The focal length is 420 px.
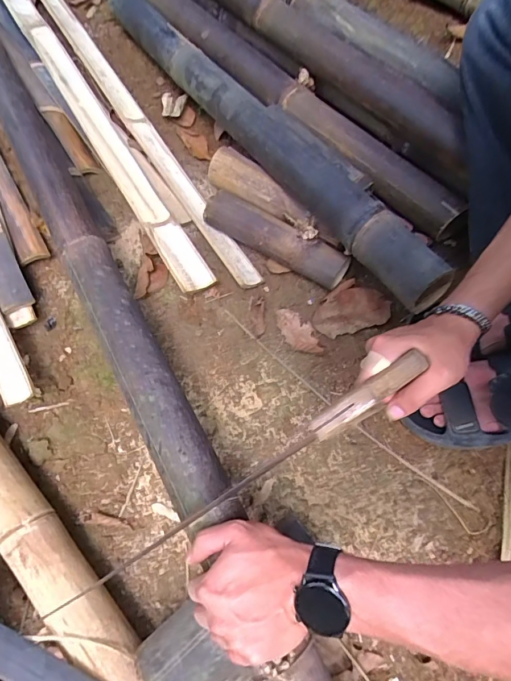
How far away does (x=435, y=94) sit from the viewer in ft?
2.111

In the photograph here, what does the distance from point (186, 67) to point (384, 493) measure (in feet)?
2.422

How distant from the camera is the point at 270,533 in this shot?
375mm

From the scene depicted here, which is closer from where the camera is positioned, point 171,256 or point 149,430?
point 149,430

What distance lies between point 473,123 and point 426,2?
18.62 inches

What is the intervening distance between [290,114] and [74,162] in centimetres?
37.6

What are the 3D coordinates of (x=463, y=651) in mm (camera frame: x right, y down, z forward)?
(141, 211, 284)

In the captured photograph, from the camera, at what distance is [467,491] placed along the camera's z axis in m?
0.536

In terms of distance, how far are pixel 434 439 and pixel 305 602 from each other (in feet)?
0.962

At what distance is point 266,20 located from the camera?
718 mm

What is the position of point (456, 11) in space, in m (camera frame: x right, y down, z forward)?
(0.383, -0.629, 0.801)

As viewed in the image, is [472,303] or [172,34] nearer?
[472,303]

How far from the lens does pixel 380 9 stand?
844 millimetres

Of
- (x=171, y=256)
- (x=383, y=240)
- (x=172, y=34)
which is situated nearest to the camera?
(x=383, y=240)

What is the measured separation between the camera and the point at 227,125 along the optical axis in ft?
2.238

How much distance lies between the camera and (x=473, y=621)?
28.3cm

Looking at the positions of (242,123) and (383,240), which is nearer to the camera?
(383,240)

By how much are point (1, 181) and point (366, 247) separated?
1.982 ft

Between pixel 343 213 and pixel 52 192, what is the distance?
39.7cm

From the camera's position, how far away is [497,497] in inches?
20.79

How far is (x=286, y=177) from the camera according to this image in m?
0.599

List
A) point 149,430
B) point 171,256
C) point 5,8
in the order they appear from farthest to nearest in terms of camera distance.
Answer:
point 5,8
point 171,256
point 149,430

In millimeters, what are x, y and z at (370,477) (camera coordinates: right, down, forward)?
(150, 180, 549)
